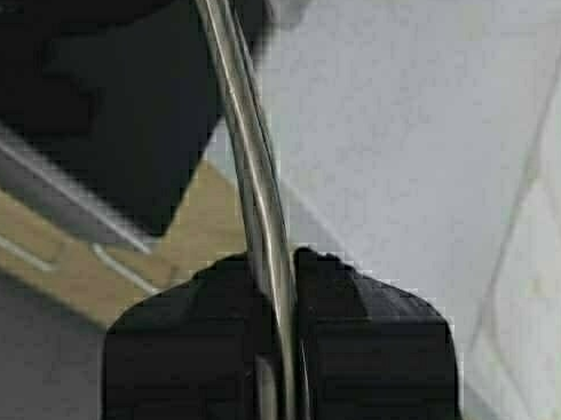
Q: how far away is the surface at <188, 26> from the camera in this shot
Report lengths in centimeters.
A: 29.4 centimeters
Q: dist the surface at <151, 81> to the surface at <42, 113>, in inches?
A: 1.9 inches
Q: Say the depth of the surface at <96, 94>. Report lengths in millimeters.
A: 264 millimeters
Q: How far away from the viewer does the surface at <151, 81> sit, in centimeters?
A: 28.4 centimeters
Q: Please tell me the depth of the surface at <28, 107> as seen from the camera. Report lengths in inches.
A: 9.6 inches
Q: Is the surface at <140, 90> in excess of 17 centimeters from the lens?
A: yes
